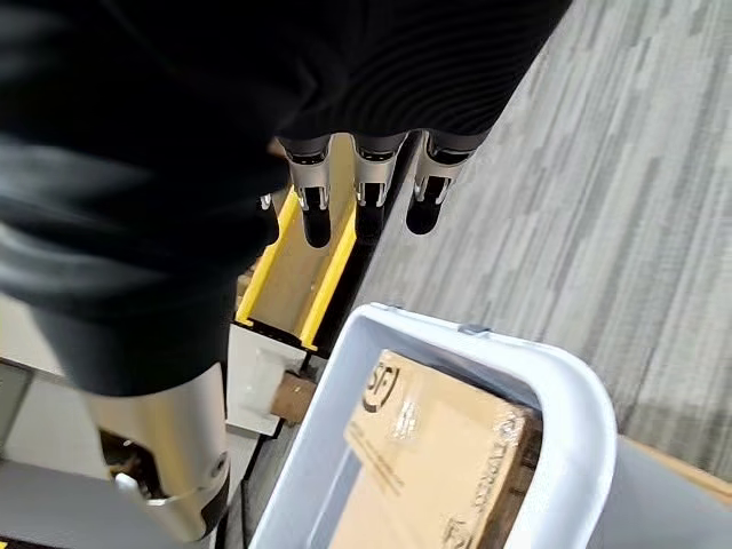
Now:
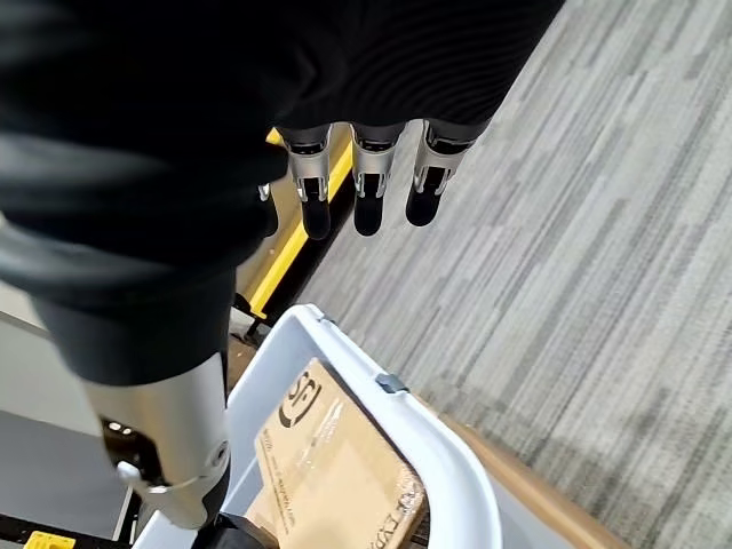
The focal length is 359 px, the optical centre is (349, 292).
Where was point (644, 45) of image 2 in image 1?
[640, 17]
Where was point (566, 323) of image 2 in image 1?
[627, 287]
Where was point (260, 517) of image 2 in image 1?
[365, 492]
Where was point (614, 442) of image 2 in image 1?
[707, 391]
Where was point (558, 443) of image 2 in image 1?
[647, 406]
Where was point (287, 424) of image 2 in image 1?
[374, 410]
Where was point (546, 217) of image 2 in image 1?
[581, 193]
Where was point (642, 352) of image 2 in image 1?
[714, 297]
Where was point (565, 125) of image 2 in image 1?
[579, 105]
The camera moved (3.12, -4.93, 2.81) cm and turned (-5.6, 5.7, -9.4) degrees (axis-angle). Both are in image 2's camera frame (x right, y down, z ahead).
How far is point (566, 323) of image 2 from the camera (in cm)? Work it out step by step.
Same point in image 1: (627, 287)
Lens distortion: small
With the camera's turn undone = (627, 287) rotated by (5.6, -5.7, 9.4) degrees = (574, 293)
Shift in y = 293 - 323 = -30 px
Pixels from centre = 293 - 292 = 1 px
Depth = (focal length · move down - pixels from centre · move ahead) / shift = (359 · (-4.93) - 1 · 2.81) / (-30) = (-1769.87 - 2.81) / (-30) = -1772.68 / (-30) = 59.1 cm
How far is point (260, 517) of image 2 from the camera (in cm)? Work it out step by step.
Same point in image 1: (365, 492)
Lens distortion: small
With the camera's turn undone = (365, 492) rotated by (5.6, -5.7, 9.4) degrees = (301, 446)
Shift in y = 446 - 517 = -71 px
Pixels from centre = 446 - 292 = 154 px
Depth = (focal length · move down - pixels from centre · move ahead) / shift = (359 · (-4.93) - 154 · 2.81) / (-71) = (-1769.87 - 432.74) / (-71) = -2202.61 / (-71) = 31.0 cm
